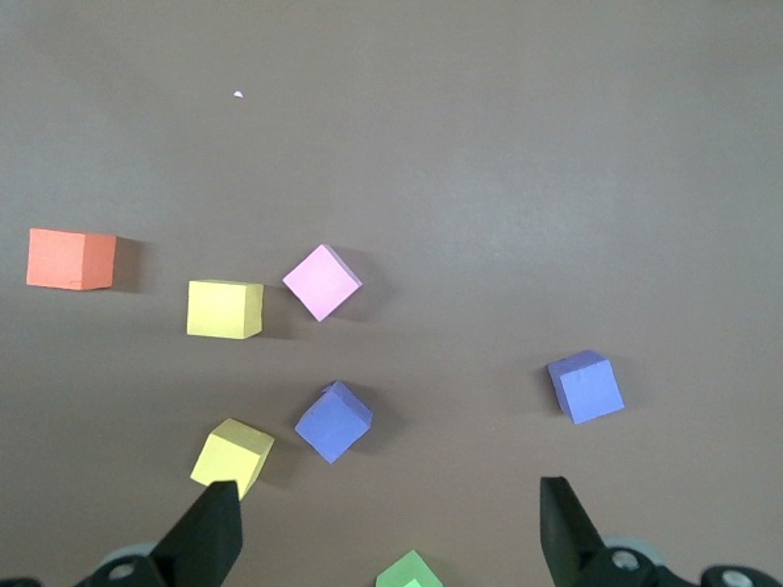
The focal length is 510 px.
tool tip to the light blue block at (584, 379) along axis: 39.1 centimetres
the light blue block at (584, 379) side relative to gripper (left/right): Right
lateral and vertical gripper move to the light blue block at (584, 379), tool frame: 19.1 centimetres right / 7.5 centimetres down
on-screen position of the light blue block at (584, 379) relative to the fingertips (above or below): Above
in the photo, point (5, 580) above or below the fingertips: Below
